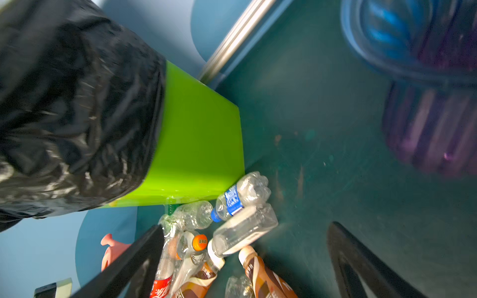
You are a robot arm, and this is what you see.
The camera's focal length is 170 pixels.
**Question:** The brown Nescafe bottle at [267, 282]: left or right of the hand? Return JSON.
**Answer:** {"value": "right"}

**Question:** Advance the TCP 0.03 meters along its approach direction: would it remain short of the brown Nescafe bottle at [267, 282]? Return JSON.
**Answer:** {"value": true}

